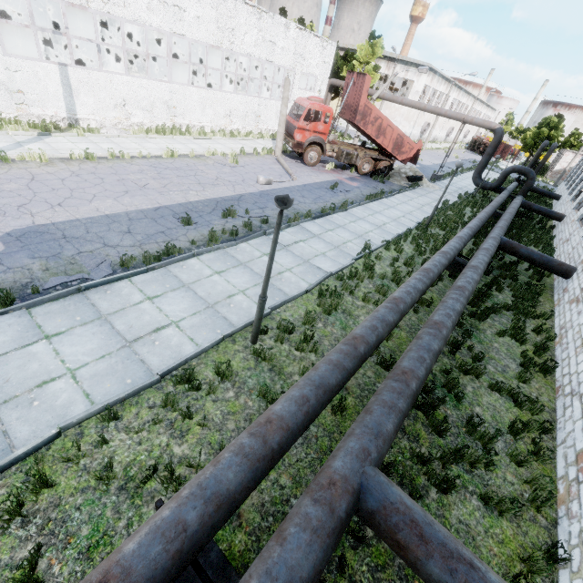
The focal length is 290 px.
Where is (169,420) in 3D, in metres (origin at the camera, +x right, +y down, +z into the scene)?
(-2.01, 2.13, 4.81)

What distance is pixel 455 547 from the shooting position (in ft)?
10.5

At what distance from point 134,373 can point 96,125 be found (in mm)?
17745

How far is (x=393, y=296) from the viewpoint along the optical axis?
278 inches

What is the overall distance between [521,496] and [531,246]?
17.1 metres

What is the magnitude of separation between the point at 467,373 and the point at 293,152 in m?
21.0

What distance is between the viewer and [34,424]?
432 cm

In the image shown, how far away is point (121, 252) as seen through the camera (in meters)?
8.05

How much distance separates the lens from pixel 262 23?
68.4 feet

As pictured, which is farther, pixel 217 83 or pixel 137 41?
pixel 217 83

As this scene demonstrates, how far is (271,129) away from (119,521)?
29136mm

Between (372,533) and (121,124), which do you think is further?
(121,124)

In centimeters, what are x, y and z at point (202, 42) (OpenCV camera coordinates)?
(-566, -1587, 1856)

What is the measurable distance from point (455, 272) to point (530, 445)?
6.62 m

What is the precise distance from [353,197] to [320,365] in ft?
47.4

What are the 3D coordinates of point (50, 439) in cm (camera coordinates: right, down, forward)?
(-344, 211, 416)

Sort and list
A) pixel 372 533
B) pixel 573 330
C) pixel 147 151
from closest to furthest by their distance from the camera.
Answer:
pixel 372 533 < pixel 573 330 < pixel 147 151

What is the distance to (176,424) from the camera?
15.7ft

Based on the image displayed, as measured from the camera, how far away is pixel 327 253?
35.3 feet

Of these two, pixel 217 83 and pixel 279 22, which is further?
pixel 217 83

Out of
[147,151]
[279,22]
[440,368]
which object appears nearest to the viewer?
[440,368]

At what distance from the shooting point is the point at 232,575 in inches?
125

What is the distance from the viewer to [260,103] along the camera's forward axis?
24.3 m
